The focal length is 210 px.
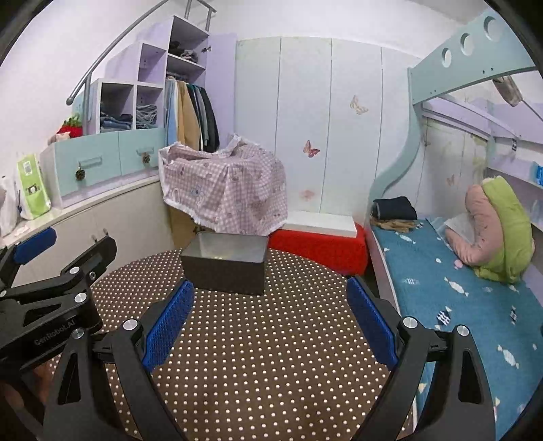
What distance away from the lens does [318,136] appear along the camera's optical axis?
4.741 feet

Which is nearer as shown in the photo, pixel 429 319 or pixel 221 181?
pixel 429 319

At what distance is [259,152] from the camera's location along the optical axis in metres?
1.37

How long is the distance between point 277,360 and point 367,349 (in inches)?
4.86

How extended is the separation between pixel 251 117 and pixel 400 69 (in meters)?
1.29

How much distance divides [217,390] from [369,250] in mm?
1402

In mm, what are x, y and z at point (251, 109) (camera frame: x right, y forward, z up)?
(-122, 1482, 924)

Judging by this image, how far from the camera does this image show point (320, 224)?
1433 mm

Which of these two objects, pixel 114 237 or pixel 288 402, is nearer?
pixel 288 402

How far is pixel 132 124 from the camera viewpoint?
880 millimetres

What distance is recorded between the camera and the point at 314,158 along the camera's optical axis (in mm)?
1523

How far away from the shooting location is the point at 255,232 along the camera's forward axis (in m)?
1.20

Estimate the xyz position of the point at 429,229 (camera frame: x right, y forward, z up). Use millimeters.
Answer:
(1243, 1261, -25)

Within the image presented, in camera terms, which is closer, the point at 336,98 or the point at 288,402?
the point at 288,402

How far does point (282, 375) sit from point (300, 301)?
141 millimetres

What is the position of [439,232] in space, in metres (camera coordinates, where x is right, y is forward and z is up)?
(1.282, 1.175, -0.047)

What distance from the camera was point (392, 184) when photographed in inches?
54.91

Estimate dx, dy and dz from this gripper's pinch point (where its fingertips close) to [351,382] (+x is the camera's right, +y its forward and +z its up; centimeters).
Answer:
(9.9, 5.6, -15.1)

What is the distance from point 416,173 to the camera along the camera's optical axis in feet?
4.27

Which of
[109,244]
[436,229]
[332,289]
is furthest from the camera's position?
[436,229]

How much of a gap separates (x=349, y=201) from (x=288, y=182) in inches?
19.84

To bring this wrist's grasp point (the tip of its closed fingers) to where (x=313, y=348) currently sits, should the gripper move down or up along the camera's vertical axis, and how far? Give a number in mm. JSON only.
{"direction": "down", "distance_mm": 127}

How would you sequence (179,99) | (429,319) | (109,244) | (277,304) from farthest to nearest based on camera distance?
(179,99)
(429,319)
(277,304)
(109,244)

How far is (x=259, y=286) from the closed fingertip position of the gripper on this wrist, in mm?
216

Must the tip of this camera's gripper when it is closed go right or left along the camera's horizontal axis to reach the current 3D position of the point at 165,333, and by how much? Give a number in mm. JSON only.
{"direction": "left", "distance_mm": 46}

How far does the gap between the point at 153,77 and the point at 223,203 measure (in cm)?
103.7

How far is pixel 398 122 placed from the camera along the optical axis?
120.6cm
